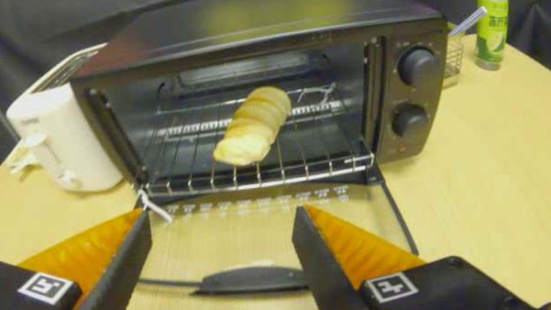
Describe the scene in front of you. A black toaster oven sits on a light wooden table with its door down, and a piece of bread or pastry rests on its wire rack. A white appliance that looks like a toaster is on the left, and a green can or bottle is at the back right. The two jaws of my gripper, with orange inner parts and black-and-white markers, are at the bottom of the view.
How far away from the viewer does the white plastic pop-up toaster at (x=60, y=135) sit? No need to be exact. approximately 255 millimetres
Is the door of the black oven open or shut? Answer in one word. Open
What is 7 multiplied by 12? 84
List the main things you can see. Toaster oven, bread or pastry, white toaster, green can or bottle, table, gripper jaws
